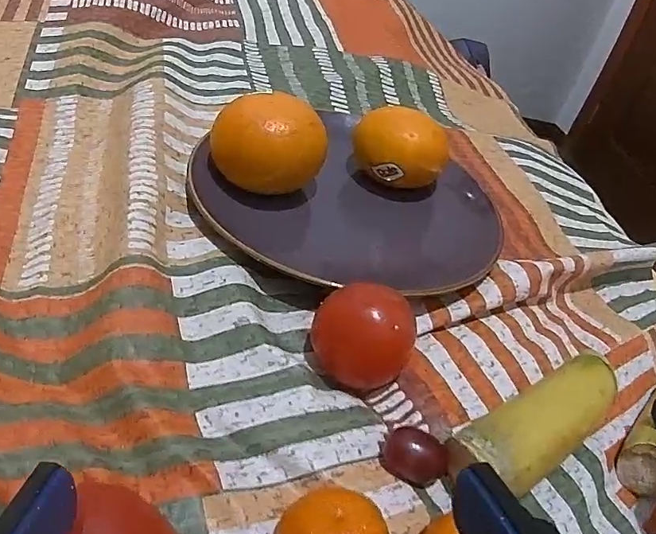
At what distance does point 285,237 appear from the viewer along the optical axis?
0.264m

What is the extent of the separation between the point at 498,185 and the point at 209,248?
0.248 metres

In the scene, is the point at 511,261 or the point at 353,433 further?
the point at 511,261

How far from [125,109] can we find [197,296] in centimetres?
17.8

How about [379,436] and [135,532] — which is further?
[379,436]

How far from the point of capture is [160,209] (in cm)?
25.1

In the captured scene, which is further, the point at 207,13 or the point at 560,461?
the point at 207,13

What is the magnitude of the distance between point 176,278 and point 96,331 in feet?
0.167

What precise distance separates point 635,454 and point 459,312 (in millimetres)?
124

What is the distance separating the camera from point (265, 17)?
487 millimetres

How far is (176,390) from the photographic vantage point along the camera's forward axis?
0.186 meters

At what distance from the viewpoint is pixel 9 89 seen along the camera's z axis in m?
0.303

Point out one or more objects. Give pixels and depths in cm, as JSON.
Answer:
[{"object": "dark round fruit", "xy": [414, 454], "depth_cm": 17.7}, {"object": "purple plate", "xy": [344, 241], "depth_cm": 27.8}]

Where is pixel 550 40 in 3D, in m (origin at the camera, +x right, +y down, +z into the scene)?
(0.966, -0.982, 1.778)

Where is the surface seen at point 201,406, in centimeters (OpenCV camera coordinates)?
(-5.0, 5.5, 18.5)

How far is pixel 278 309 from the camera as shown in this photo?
23.5 centimetres

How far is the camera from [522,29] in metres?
1.691

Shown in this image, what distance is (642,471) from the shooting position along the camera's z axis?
7.84 inches
